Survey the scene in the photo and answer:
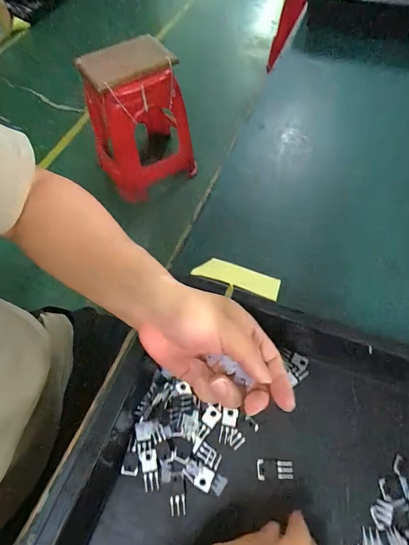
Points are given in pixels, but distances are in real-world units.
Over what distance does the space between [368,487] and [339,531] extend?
4.7 cm

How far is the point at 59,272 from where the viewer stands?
0.35m

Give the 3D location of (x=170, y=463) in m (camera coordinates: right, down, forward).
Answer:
(-0.033, 0.188, 0.322)

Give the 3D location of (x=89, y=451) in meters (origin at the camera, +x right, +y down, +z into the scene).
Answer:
(-0.115, 0.181, 0.331)

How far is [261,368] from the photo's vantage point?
270mm

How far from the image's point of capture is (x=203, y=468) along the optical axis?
12.64 inches

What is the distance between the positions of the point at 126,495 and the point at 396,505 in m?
0.25

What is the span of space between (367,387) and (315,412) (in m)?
0.06

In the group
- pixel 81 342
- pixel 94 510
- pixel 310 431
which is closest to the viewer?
pixel 94 510

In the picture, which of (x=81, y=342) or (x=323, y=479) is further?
(x=81, y=342)

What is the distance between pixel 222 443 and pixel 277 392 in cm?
10.2

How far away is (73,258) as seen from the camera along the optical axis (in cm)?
33.3

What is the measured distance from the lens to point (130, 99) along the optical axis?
1.13 m

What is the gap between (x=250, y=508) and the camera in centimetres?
30.7

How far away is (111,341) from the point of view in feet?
1.80

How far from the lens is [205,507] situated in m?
0.31

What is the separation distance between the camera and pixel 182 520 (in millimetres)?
303

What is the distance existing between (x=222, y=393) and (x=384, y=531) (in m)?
0.20

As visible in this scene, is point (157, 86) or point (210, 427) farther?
point (157, 86)

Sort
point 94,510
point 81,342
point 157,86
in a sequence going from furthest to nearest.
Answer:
point 157,86, point 81,342, point 94,510

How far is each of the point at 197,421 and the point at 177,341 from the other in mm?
111

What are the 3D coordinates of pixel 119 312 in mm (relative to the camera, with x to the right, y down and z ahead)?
(-76, 35, 294)

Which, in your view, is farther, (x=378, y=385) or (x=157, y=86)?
(x=157, y=86)
